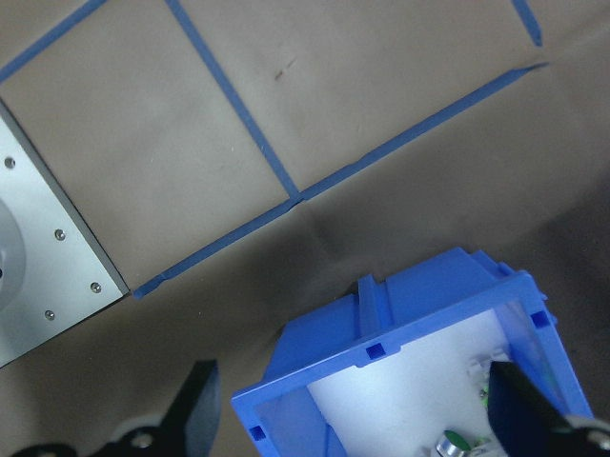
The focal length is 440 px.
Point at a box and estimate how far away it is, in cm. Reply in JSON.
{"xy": [367, 376], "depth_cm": 40.7}
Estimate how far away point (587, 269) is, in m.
0.38
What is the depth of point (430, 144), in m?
0.38
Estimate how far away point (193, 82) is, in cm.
39.2
